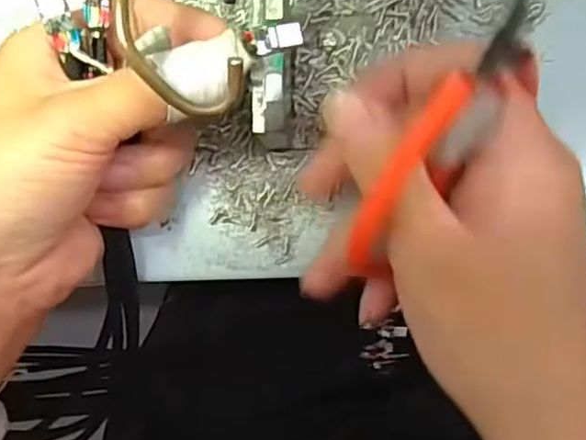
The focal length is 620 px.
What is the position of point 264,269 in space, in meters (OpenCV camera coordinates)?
(-0.011, 0.018, 0.233)

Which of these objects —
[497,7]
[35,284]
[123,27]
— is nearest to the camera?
[123,27]

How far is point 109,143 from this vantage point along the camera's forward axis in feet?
0.575

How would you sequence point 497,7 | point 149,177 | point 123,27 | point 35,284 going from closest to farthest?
1. point 123,27
2. point 35,284
3. point 149,177
4. point 497,7

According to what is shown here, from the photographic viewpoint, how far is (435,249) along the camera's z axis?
6.45 inches

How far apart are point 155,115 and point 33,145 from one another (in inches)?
1.34

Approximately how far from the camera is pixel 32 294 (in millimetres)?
185

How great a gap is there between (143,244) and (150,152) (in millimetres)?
49

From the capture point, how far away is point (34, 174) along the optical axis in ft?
0.549

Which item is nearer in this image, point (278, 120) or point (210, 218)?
point (278, 120)

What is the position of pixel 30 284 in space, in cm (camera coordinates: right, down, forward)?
(-7.7, 1.9, 18.3)

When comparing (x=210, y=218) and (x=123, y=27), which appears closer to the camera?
(x=123, y=27)

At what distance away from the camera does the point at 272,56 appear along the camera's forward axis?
0.633ft

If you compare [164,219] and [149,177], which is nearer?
[149,177]

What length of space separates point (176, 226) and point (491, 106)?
0.126 meters

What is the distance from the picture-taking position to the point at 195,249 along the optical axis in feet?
0.775

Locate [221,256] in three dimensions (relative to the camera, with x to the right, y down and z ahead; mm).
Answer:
(-27, 14, 235)

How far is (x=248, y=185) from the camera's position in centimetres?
23.3

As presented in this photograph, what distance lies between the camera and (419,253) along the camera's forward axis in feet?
0.543

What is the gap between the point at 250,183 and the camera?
9.17 inches

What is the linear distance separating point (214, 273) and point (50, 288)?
0.211ft

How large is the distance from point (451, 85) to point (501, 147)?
2.7 centimetres
